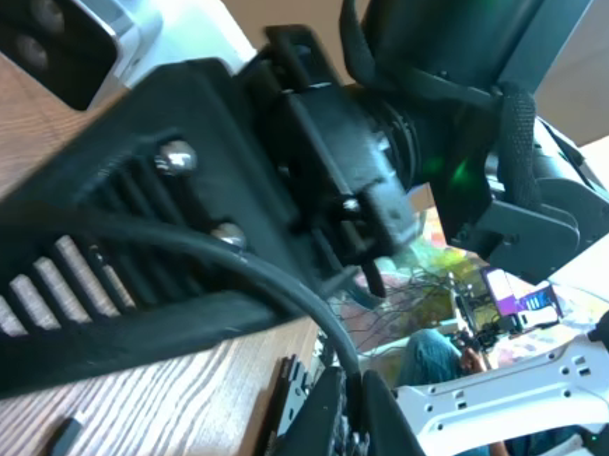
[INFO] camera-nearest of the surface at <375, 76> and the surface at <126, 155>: the surface at <126, 155>
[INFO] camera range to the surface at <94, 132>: 3.7 in
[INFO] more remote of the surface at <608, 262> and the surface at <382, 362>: the surface at <382, 362>
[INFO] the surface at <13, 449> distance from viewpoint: 11.6 in
